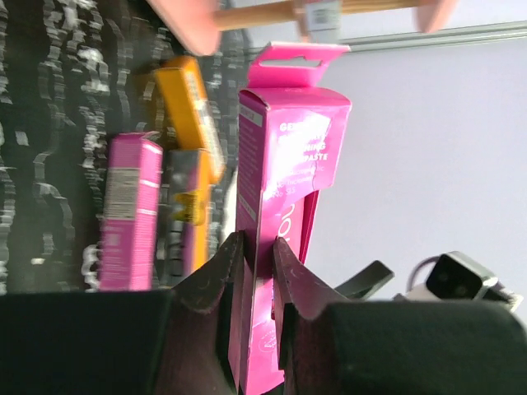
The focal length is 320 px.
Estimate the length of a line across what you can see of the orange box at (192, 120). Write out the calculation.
Physical span: about 5.7 cm
Opposite edges: (174, 126), (210, 116)
Span in the image = sqrt((210 - 174)^2 + (126 - 116)^2) = 37 px
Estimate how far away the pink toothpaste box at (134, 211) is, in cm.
32.0
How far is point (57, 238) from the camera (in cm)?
26.9
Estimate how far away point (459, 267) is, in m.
0.276
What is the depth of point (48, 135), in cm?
26.0
